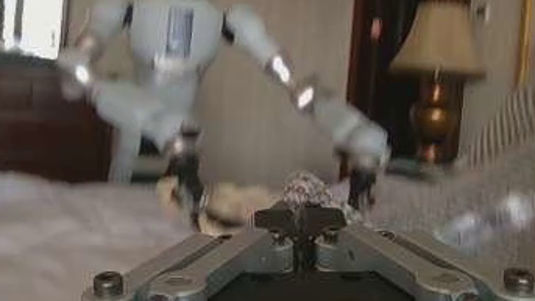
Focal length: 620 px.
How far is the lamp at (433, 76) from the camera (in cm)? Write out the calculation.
Actual size: about 58.1 cm
Edge pixels: (413, 122), (466, 6)
Size in the image = sqrt((466 - 413)^2 + (122 - 6)^2) = 128 px
Distance from the camera = focal length * actual size / size in the image = 620 * 58.1 / 128 = 281.4 cm
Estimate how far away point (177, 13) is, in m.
1.88
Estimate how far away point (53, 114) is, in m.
3.07
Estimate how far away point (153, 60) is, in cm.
188.4
